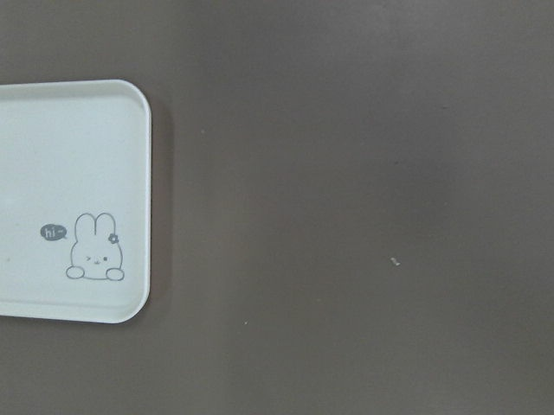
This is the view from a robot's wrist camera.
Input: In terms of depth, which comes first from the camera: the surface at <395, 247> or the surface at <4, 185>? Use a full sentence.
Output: Comparing the surface at <395, 247> and the surface at <4, 185>, the smaller distance from the camera belongs to the surface at <395, 247>.
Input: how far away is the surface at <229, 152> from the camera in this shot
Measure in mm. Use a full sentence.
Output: The z-distance from the camera to the surface at <229, 152> is 356 millimeters.
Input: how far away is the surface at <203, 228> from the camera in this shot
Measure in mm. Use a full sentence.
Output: The range from the camera to the surface at <203, 228> is 360 millimeters.
